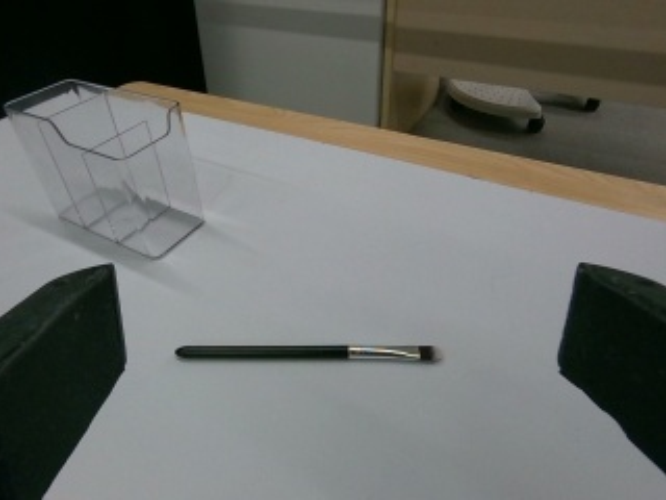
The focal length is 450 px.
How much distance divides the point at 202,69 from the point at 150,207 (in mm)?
1471

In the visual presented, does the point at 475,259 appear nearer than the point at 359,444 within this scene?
No

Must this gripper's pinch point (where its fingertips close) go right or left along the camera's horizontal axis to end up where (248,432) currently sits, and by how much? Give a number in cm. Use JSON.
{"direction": "left", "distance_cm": 4.3}

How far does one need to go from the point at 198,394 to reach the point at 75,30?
1.294 meters

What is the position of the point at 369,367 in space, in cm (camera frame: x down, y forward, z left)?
(6.7, 25.9, -2.0)

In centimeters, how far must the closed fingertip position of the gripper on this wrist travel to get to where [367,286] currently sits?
19.8

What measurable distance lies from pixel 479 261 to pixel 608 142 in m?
1.713

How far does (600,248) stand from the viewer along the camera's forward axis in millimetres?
337

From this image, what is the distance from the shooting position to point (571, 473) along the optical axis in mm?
215

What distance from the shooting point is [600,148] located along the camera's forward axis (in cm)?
169.2

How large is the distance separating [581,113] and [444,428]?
204.8cm

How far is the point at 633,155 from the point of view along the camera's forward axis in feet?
5.429

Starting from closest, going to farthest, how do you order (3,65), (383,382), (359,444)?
1. (359,444)
2. (383,382)
3. (3,65)

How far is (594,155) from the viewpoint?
1.660 metres

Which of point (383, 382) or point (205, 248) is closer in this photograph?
point (383, 382)

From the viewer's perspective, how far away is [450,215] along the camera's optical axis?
370 mm

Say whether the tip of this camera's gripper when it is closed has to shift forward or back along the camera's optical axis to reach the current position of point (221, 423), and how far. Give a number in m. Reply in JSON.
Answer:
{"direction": "forward", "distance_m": 0.118}

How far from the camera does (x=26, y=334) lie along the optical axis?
2.41 inches

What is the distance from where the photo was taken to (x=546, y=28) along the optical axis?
1220 millimetres

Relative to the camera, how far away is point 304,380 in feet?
0.827

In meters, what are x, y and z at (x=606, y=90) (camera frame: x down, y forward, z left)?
(-0.424, 1.252, -0.724)

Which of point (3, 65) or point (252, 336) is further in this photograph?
point (3, 65)

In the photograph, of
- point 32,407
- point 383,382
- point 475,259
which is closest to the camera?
point 32,407

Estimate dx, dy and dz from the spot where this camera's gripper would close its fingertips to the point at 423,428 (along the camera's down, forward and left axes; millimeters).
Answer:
(83, 118, -45)

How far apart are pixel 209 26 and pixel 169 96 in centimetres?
111.4

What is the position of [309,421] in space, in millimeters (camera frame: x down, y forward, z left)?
(88, 233, 13)

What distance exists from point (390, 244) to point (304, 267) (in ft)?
0.220
